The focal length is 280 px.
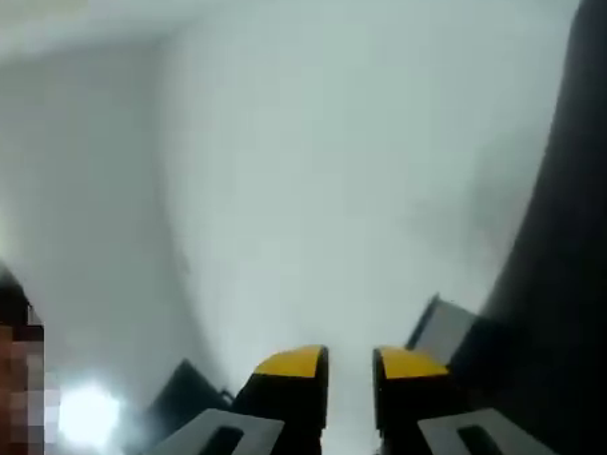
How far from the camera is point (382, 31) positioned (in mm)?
478

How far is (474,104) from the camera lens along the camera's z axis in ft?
1.377

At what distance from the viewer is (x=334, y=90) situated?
0.615 meters

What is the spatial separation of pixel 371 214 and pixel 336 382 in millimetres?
760

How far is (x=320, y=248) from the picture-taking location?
2.685 ft

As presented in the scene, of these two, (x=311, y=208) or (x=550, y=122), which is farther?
(x=311, y=208)

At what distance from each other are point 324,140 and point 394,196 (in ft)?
0.741

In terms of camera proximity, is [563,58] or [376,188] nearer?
[563,58]

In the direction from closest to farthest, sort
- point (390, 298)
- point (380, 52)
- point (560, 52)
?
point (560, 52) → point (380, 52) → point (390, 298)

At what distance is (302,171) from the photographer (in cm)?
76.9

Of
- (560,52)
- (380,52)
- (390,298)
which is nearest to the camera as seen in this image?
(560,52)

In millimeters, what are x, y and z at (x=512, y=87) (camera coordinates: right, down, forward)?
(365, -255, 355)

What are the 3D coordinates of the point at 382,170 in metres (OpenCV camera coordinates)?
(0.175, -0.130, 0.606)

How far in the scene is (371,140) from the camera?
0.597 metres

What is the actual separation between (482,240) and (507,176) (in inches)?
5.81

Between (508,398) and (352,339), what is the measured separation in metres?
0.777

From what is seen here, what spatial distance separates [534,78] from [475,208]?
292 mm

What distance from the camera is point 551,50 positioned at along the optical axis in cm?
26.9

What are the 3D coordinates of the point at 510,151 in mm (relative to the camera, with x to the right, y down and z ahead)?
(376, -142, 403)

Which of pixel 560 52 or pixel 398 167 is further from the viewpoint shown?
pixel 398 167

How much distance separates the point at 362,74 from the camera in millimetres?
551

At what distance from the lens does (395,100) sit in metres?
0.525

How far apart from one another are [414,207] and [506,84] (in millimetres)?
330
